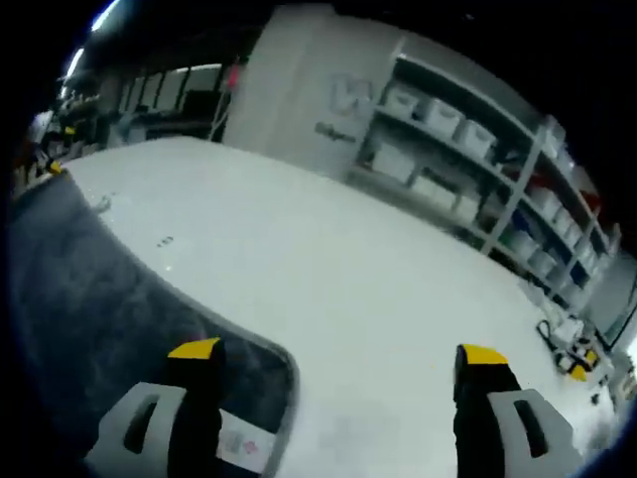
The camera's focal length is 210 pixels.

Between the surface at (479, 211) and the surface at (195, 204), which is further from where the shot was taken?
the surface at (479, 211)
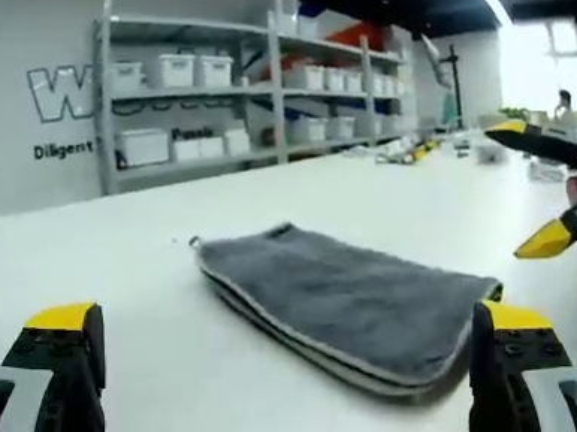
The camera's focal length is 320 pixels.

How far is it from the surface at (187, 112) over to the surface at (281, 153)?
97.8 centimetres
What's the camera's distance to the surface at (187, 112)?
277.1 centimetres
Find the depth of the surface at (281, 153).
279.1 centimetres
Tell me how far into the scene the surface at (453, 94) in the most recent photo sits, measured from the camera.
194.7 centimetres
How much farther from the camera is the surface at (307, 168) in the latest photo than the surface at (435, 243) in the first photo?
76.9 centimetres
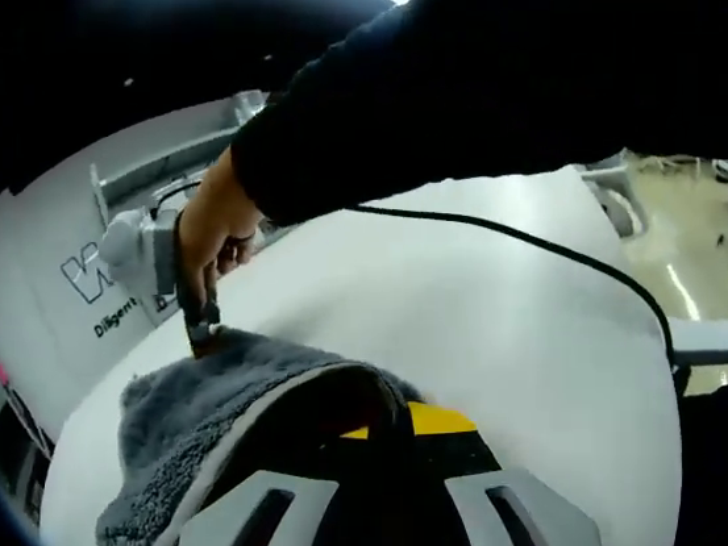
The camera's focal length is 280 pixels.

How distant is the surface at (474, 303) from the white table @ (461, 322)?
2.2 centimetres
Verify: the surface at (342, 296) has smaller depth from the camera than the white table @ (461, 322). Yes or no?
no
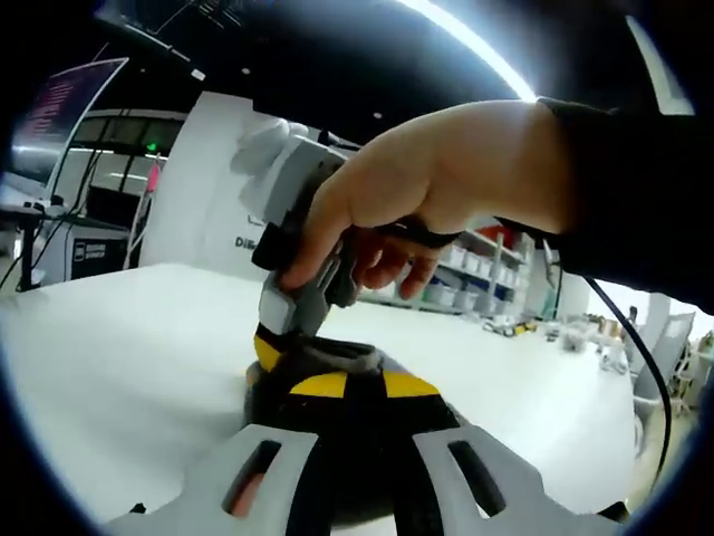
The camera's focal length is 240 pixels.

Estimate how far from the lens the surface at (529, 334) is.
110.9 centimetres
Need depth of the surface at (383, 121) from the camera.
243.8 centimetres
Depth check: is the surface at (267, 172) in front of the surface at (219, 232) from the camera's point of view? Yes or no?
yes
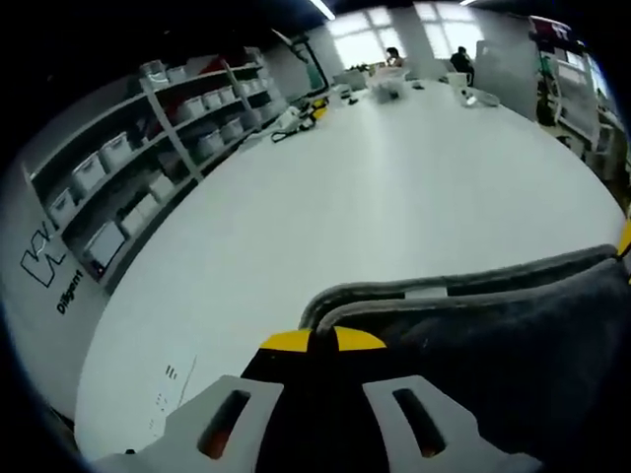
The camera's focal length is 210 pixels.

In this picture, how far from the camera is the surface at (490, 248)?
13.0 centimetres
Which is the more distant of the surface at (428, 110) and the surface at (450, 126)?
the surface at (428, 110)
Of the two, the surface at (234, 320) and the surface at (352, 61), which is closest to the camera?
the surface at (234, 320)
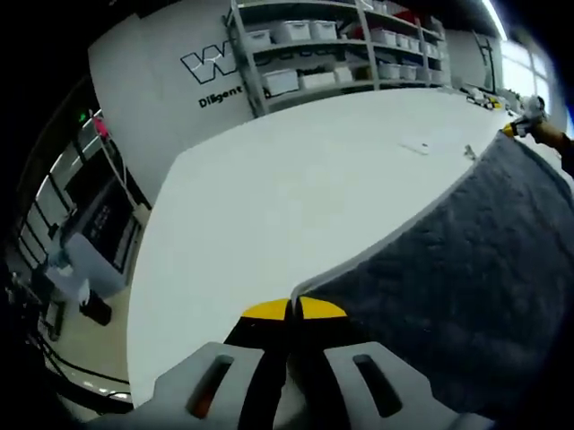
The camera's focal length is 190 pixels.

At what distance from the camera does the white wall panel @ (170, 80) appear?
139.4 centimetres
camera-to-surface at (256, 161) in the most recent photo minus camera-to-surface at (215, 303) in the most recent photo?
19.4 centimetres
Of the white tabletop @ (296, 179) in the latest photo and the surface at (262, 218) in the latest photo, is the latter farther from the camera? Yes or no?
no
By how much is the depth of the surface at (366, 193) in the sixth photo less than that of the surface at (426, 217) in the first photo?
196.3 centimetres
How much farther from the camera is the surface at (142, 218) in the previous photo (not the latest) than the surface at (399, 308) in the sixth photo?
138.1 centimetres
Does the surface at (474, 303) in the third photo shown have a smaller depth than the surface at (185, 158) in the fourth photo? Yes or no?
yes
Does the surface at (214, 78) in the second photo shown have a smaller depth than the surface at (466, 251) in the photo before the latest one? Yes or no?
no
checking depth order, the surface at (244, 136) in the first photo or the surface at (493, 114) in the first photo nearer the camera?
the surface at (493, 114) in the first photo
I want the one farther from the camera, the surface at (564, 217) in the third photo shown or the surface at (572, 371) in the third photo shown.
the surface at (564, 217) in the third photo shown
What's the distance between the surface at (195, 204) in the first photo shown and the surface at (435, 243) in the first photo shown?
55.4 centimetres
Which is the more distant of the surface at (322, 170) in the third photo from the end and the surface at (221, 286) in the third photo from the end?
the surface at (221, 286) in the third photo from the end
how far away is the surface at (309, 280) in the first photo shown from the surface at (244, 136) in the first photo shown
252.0 centimetres
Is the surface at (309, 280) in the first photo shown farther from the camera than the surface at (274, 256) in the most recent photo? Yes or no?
yes
